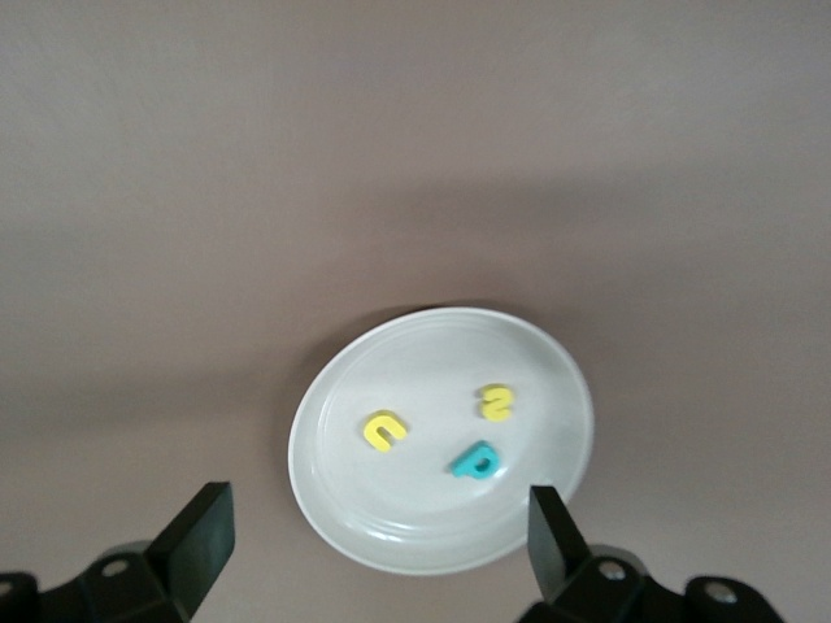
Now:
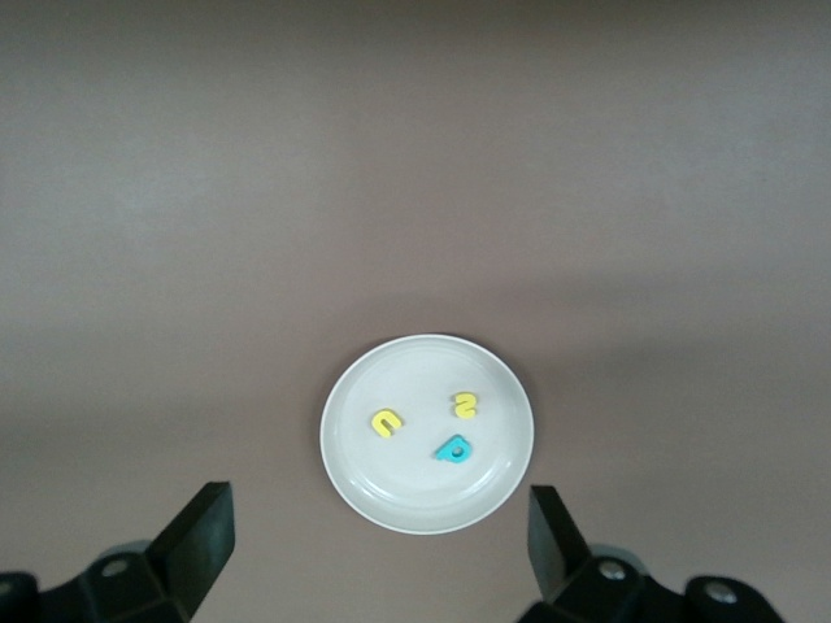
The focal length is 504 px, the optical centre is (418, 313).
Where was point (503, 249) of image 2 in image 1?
[557, 173]
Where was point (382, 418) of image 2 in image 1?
[378, 425]
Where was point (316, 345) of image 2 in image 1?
[274, 325]
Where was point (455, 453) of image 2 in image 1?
[479, 466]
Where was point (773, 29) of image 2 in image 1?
out of view
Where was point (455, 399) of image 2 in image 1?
[481, 394]
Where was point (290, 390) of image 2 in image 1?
[237, 392]
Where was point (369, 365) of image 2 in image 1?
[358, 352]
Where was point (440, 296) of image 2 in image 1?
[464, 246]
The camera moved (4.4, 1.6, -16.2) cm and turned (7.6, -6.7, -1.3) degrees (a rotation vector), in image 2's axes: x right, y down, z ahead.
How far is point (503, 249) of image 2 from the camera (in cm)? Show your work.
Match in image 1: (557, 173)
Lens distortion: small
With the camera's turn undone = (557, 173) rotated by (-7.6, 6.7, 1.3) degrees = (621, 243)
Disparity in x = 621 - 503 = 118 px
Pixels from centre = 621 - 418 = 203 px
Depth = (focal length × move right - pixels from centre × move ahead) / disparity = (504 × 4.4 - 203 × (-16.2)) / 118 = (2217.6 - (-3288.6)) / 118 = 5506.2 / 118 = 46.7 cm
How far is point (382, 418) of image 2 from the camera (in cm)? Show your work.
Match in image 1: (378, 425)
Lens distortion: small
With the camera's turn undone = (378, 425) rotated by (-7.6, 6.7, 1.3) degrees = (433, 497)
Disparity in y = 497 - 418 = 79 px
Pixels from centre = 497 - 313 = 184 px
Depth = (focal length × move down - pixels from centre × move ahead) / disparity = (504 × 1.6 - 184 × (-16.2)) / 79 = (806.4 - (-2980.8)) / 79 = 3787.2 / 79 = 47.9 cm
